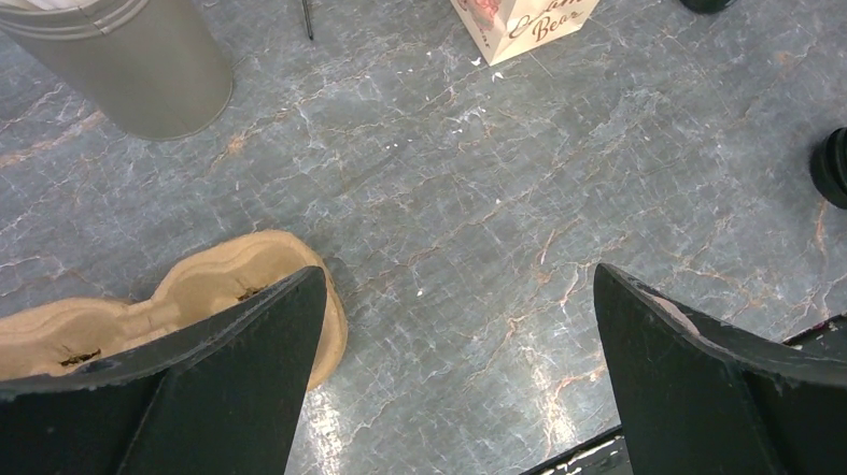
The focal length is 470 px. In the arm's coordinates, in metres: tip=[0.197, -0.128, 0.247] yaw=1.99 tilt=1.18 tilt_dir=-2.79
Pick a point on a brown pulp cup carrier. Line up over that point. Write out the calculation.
Brown pulp cup carrier: pixel (78, 330)
Where the gripper would land: (415, 325)
Gap right in the image ≈ -0.206 m
Gap up in the image ≈ -0.009 m
Image right, in the arm's axes = (cos(yaw), sin(yaw)) = (cos(1.99), sin(1.99)) = (-0.407, 0.913)
Image up, in the arm's axes = (-sin(yaw), cos(yaw)) = (-0.913, -0.407)
Move = gap right · image right + gap up · image up = -0.206 · (-0.407, 0.913) + (-0.009) · (-0.913, -0.407) = (0.092, -0.184) m
New position = tip + move = (0.197, -0.128) + (0.092, -0.184) = (0.289, -0.312) m
Distance to move = √(0.092² + (-0.184)²) = 0.206 m
Lined up already (within 0.02 m)? 0.206 ≥ 0.02, so no
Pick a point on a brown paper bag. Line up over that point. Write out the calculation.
Brown paper bag: pixel (524, 1)
Where the gripper would land: (415, 325)
Gap right in the image ≈ 0.078 m
Gap up in the image ≈ 0.250 m
Image right, in the arm's axes = (cos(yaw), sin(yaw)) = (cos(1.99), sin(1.99)) = (-0.407, 0.913)
Image up, in the arm's axes = (-sin(yaw), cos(yaw)) = (-0.913, -0.407)
Move = gap right · image right + gap up · image up = 0.078 · (-0.407, 0.913) + 0.250 · (-0.913, -0.407) = (-0.260, -0.031) m
New position = tip + move = (0.197, -0.128) + (-0.260, -0.031) = (-0.063, -0.159) m
Distance to move = √((-0.260)² + (-0.031)²) = 0.262 m
Lined up already (within 0.02 m)? 0.262 ≥ 0.02, so no
